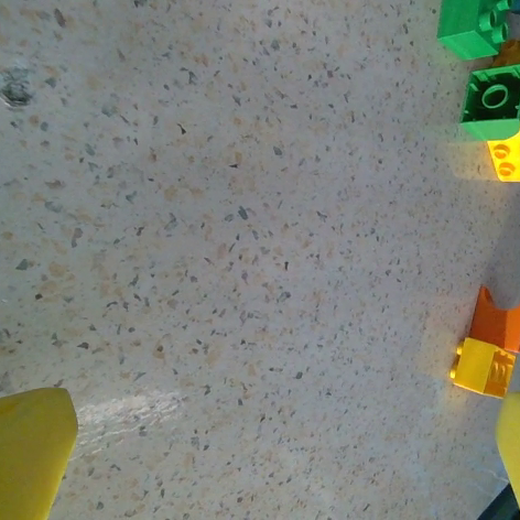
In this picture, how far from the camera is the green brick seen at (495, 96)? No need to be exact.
about 24 cm
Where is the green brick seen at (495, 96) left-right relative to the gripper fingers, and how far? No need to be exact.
12 cm to the right
